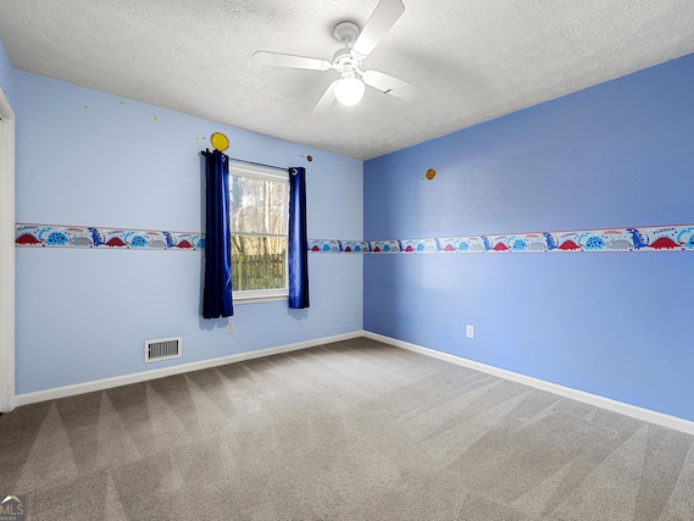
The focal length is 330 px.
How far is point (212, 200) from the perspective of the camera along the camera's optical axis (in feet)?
10.3

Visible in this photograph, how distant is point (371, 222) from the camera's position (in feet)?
14.8

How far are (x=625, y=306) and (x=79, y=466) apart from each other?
3.61 metres

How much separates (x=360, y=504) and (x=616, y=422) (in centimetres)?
198

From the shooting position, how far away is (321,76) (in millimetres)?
2438

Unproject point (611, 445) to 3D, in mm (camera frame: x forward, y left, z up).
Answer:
(2048, -1598, -1122)

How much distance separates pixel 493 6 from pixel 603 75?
1.28 metres

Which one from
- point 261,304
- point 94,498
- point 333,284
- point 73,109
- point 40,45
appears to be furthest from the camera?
point 333,284

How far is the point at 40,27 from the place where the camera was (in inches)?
75.1

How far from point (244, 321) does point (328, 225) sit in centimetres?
158

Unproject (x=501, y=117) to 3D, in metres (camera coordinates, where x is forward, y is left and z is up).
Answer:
(3.18, -1.46, 1.35)

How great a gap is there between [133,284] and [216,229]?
0.85 meters

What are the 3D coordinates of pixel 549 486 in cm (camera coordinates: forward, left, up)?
(168, -101, -112)

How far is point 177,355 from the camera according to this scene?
305 centimetres

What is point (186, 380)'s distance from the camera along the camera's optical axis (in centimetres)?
290

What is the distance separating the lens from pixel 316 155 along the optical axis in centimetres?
410

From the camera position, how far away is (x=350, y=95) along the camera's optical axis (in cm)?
184

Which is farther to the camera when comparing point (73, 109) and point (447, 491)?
point (73, 109)

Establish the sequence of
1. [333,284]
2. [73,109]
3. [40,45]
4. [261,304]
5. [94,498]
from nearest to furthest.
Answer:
1. [94,498]
2. [40,45]
3. [73,109]
4. [261,304]
5. [333,284]

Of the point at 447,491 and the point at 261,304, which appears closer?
the point at 447,491

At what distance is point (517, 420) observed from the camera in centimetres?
233

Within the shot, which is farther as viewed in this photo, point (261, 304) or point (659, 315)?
point (261, 304)

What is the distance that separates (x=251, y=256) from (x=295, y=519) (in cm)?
269
